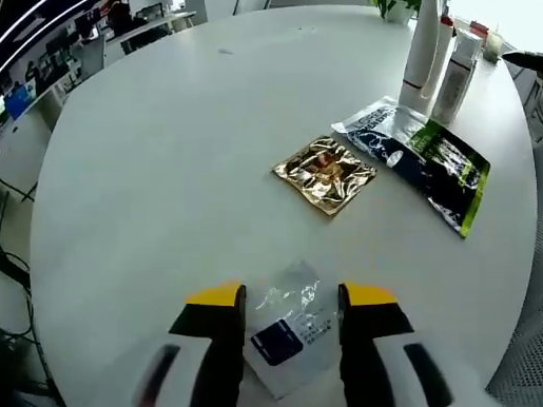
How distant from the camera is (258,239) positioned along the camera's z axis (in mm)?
148

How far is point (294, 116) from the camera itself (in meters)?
0.221

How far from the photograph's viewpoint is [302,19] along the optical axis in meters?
0.568

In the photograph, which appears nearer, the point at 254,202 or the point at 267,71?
the point at 254,202

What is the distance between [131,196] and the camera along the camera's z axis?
17.9cm

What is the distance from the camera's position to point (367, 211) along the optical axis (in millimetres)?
151

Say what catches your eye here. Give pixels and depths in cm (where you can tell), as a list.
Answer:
- gold sachet (324, 173): 17.3 cm
- clear sachet (287, 338)
- green-black packet (427, 159): 16.7 cm

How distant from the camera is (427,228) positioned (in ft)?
0.447

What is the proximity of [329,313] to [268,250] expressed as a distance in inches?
2.20

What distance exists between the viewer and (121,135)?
0.794 ft

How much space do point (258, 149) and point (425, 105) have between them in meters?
0.225

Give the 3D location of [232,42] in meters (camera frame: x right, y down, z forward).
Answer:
(-0.101, -0.375, 0.420)

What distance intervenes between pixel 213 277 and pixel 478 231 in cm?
21.0

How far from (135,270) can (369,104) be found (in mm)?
288

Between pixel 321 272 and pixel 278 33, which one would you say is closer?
pixel 321 272

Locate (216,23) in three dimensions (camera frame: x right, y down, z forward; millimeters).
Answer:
(-238, -700, 650)

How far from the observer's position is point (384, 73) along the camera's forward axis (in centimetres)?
28.1
